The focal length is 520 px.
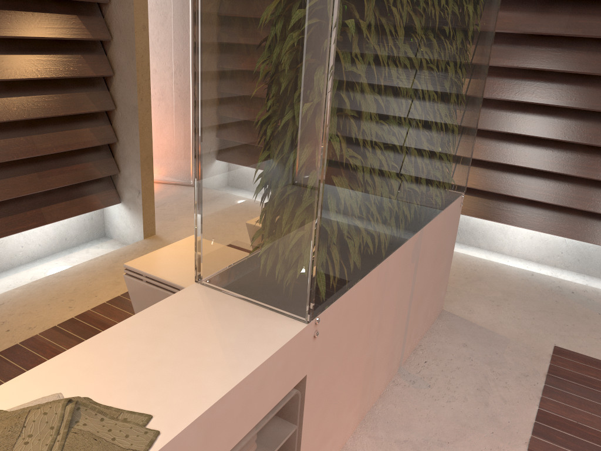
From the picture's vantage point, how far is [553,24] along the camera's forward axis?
9.51ft

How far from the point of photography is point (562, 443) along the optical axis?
1771 mm

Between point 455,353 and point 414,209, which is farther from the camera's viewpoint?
point 455,353

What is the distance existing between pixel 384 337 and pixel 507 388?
617 millimetres

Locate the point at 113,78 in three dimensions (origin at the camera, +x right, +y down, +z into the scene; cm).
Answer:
(-106, -83, 295)

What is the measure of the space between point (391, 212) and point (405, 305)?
550mm

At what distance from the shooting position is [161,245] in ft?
10.2

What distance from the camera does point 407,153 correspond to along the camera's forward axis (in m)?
1.56

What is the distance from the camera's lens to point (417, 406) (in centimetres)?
190

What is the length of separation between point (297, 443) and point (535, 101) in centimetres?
251

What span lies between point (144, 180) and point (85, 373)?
221 centimetres

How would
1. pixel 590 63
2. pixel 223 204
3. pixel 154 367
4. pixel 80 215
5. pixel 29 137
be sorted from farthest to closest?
pixel 80 215, pixel 590 63, pixel 29 137, pixel 223 204, pixel 154 367

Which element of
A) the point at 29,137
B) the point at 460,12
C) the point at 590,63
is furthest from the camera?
the point at 590,63

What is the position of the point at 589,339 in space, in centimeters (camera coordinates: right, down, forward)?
(135, 53, 243)

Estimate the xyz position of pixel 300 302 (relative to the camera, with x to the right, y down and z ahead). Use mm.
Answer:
(1, 181, 1221)

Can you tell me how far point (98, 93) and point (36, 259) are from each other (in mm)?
1014

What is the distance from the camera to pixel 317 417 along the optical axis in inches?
56.5

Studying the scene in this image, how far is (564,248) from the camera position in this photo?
3325mm

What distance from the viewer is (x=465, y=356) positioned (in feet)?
7.31

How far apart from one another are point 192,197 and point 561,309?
2.64m

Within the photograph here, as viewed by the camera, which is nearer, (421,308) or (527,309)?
(421,308)

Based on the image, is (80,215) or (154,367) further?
(80,215)

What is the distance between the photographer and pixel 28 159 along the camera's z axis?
2702 millimetres
